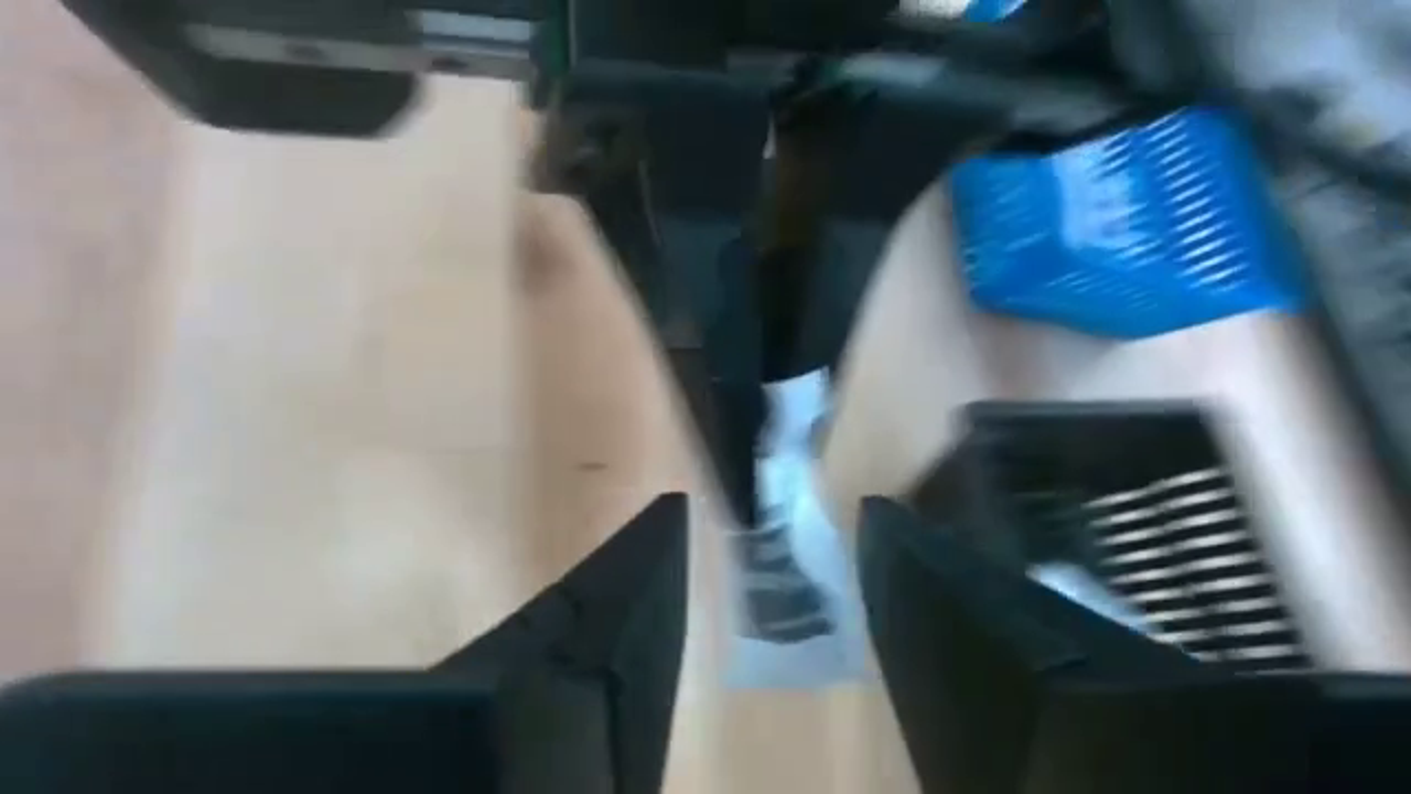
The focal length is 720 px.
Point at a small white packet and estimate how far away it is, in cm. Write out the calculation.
Pixel: (796, 603)
Endpoints: (796, 378), (796, 687)
Apparent span = 687 − 378 = 309 px
True span ≈ 5.8 cm
Depth = focal length × true span ÷ apparent span = 720 × 5.8 ÷ 309 = 13.5 cm
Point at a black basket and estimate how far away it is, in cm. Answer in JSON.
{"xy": [1085, 484], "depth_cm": 25.6}
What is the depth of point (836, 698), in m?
0.204
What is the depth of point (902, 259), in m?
0.282
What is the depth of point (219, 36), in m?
0.102
